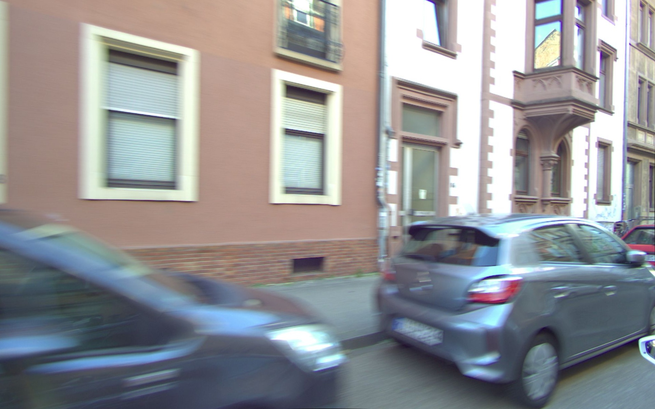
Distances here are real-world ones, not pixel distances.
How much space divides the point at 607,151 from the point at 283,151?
13415mm

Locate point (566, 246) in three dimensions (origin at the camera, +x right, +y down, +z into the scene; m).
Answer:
(2.27, 0.36, 3.22)

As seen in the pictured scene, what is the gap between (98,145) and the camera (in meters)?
4.71

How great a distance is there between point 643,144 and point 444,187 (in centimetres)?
1288

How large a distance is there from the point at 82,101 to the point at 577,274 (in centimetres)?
599

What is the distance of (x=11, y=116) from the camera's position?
4.13 meters

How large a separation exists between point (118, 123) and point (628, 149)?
1805 centimetres

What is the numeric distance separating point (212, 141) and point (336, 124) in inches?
94.6

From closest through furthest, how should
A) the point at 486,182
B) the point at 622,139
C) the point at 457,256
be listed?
the point at 457,256
the point at 486,182
the point at 622,139

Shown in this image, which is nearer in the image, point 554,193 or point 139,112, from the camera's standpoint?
point 139,112

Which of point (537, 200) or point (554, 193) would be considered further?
point (554, 193)

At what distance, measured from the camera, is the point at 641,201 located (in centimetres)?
1484

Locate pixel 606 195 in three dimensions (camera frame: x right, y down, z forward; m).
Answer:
(10.69, -0.42, 13.00)

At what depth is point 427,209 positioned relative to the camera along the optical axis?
8.19 meters

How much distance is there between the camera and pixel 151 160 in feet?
17.1

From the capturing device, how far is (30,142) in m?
4.22

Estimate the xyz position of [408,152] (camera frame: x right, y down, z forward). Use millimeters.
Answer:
(2127, -1404, 9074)

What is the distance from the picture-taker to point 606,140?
1293 centimetres

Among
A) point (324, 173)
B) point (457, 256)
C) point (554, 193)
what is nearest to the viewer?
point (457, 256)

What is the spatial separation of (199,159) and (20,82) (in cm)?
224

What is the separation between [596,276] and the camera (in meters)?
3.05

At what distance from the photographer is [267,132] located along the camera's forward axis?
230 inches

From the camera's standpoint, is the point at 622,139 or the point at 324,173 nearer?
the point at 324,173
